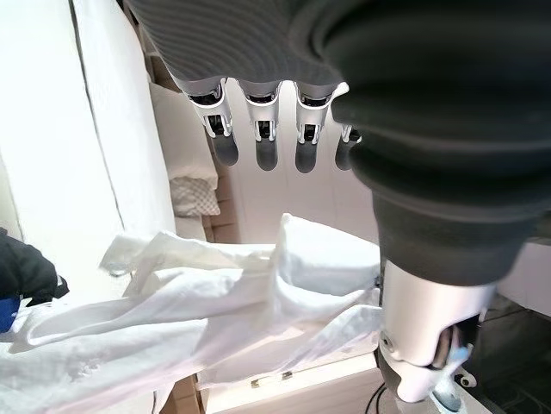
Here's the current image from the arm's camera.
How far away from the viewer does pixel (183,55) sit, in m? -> Depth: 0.077 m.
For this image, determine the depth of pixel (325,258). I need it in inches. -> Somewhere near 14.1 in.
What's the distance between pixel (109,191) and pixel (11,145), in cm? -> I'd say 35.1 cm.
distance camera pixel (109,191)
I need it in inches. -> It's 33.2 in away.
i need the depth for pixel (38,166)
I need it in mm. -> That's 558 mm.
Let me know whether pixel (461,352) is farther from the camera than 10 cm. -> nope
